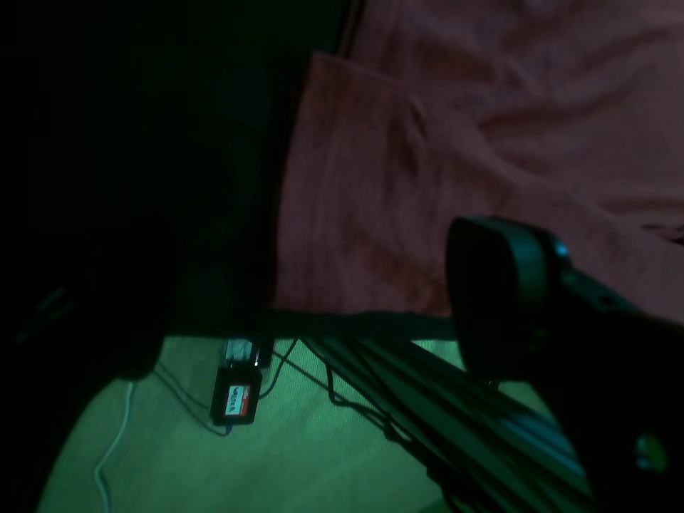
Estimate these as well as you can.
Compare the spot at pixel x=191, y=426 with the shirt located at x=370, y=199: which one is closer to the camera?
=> The shirt located at x=370, y=199 is the nearer one.
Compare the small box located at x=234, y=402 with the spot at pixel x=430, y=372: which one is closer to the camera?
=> The spot at pixel x=430, y=372 is the nearer one.
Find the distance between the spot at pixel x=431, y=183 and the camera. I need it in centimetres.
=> Looks like 16.8 cm.
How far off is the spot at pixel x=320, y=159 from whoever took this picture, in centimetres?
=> 14.4 cm, roughly.
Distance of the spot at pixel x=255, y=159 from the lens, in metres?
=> It's 0.135 m away.
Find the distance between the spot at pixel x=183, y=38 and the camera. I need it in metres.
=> That's 0.116 m.
